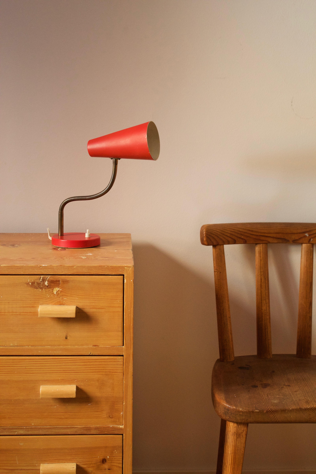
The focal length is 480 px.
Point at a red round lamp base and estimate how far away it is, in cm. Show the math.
Position in the image: (76, 240)
Opposite edges: (51, 240), (100, 240)
Apparent span = 100 - 51 = 49 px
True span ≈ 12.3 cm
Distance = focal length × true span / apparent span = 480 × 12.3 / 49 = 120.5 cm
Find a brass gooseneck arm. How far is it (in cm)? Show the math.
Position in the image: (85, 197)
Opposite edges: (58, 222), (119, 159)
Apparent span = √((119 - 58)² + (222 - 159)²) = 88 px
True span ≈ 22.8 cm
Distance = focal length × true span / apparent span = 480 × 22.8 / 88 = 124.4 cm
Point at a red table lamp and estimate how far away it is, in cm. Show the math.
Position in the image: (113, 150)
Opposite edges: (60, 246), (146, 122)
Apparent span = √((146 - 60)² + (246 - 122)²) = 151 px
True span ≈ 36.8 cm
Distance = focal length × true span / apparent span = 480 × 36.8 / 151 = 117.0 cm
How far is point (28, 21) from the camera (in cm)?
139.5
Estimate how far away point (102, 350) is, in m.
1.083
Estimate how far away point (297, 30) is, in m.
1.438
